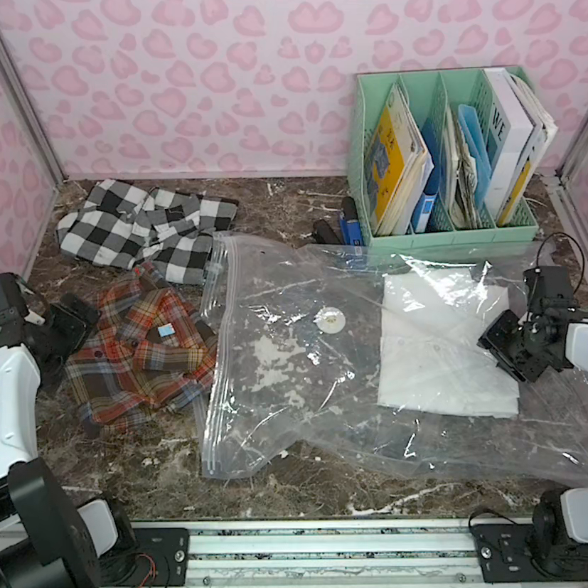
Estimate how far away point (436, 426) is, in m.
0.87
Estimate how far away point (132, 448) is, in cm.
85.1
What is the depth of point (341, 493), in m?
0.81
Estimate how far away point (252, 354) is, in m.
0.95
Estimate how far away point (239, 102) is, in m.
1.13
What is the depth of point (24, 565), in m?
0.42
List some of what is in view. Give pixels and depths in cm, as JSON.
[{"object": "yellow book", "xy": [399, 163], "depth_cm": 95.6}, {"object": "green desk file organizer", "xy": [434, 158], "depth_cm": 90.3}, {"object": "blue folder", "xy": [473, 140], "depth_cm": 94.6}, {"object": "white book", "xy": [509, 168], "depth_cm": 101.1}]
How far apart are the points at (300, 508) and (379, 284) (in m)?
0.42
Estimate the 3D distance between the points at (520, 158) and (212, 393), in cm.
69.6
